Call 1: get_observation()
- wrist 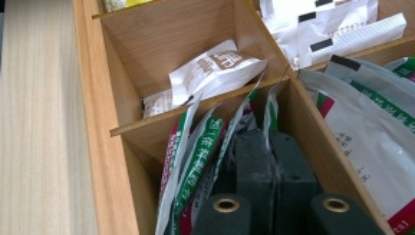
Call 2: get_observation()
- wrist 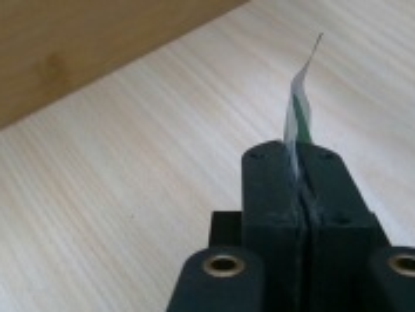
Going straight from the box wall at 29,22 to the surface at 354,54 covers 137 mm.
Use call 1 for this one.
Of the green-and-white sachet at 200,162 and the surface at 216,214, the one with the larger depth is the green-and-white sachet at 200,162.
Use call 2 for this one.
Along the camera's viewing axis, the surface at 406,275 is 67 mm out.
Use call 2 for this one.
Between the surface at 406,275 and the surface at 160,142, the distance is 146 mm.
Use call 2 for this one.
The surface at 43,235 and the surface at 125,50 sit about 87 mm from each other.
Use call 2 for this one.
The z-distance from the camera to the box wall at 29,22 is 186 mm.
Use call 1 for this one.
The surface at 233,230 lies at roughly 61 mm from the camera.
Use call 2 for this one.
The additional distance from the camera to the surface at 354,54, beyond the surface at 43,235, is 43 mm.
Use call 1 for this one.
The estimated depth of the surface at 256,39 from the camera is 147 mm.
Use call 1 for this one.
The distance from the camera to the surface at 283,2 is 163 mm.
